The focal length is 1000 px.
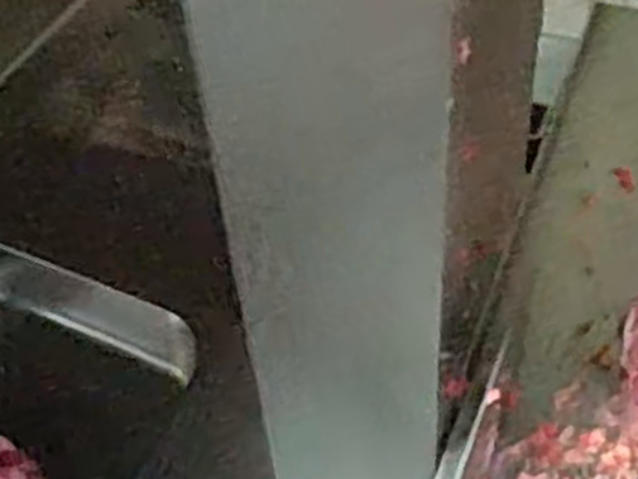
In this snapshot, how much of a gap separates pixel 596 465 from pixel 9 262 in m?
0.673

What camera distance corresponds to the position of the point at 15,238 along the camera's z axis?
2.955 feet

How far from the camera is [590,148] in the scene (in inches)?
17.82

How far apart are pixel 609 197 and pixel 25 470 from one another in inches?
20.58

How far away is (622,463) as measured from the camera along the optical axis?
343 mm

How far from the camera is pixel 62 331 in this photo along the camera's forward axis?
0.932 metres

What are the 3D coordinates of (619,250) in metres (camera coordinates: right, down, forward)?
(0.130, 0.005, 0.427)

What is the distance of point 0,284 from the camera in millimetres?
900

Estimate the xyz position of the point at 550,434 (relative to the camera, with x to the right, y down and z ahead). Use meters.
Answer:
(0.083, 0.070, 0.354)

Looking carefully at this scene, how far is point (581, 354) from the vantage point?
378 mm

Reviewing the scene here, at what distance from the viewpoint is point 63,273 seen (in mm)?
923

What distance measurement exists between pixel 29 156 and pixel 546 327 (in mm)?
618

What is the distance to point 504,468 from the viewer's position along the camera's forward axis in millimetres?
347

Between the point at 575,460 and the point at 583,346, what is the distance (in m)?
0.052

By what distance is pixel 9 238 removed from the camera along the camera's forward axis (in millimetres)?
897

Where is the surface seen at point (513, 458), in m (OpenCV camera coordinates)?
(0.069, 0.078, 0.350)

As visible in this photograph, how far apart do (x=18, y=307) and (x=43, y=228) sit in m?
0.075
